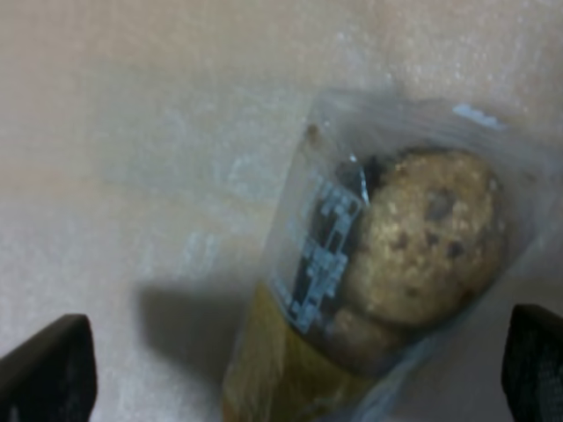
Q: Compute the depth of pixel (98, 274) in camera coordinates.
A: Approx. 139 millimeters.
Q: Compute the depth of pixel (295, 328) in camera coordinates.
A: Approx. 106 millimeters.
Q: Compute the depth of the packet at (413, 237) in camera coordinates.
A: Approx. 99 millimeters.
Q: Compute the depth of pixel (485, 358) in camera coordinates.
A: Approx. 141 millimeters.
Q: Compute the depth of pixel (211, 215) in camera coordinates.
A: Approx. 130 millimeters.
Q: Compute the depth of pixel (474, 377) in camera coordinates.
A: Approx. 144 millimeters.
